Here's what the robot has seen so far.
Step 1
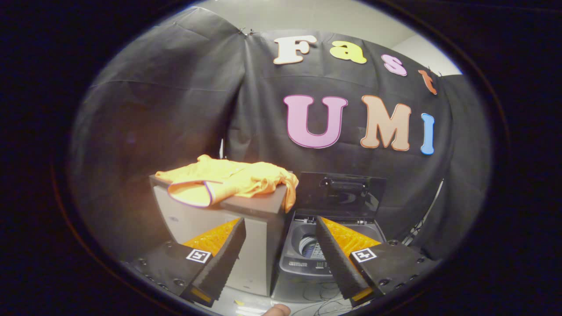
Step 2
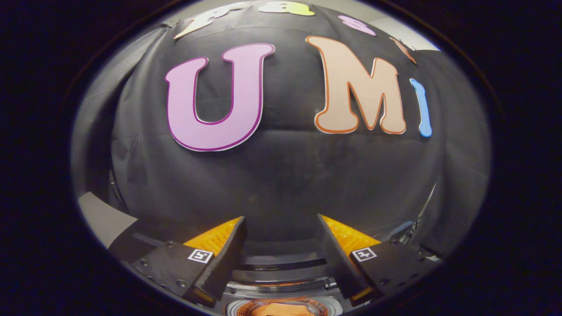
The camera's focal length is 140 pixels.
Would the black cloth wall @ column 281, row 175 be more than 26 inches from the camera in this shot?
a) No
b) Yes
a
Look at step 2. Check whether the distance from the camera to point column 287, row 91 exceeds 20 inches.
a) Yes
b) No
b
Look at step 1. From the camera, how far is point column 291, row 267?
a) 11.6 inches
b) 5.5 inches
a
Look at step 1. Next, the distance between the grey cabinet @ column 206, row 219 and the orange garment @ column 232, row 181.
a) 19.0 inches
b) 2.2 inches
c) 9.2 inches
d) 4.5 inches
d
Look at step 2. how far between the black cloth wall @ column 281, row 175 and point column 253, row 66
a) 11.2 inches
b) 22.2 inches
a
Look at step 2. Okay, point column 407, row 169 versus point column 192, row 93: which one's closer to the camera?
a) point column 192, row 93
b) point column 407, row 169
a
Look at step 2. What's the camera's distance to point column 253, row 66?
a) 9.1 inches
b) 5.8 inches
a
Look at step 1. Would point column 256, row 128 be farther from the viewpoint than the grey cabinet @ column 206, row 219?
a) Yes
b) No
a
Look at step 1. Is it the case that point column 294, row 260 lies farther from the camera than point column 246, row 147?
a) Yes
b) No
b
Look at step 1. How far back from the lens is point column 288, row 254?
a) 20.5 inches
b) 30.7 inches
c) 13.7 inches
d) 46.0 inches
c
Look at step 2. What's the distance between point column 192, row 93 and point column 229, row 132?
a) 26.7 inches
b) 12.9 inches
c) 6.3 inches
c
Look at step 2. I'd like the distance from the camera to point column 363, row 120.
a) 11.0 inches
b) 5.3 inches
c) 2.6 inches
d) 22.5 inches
a
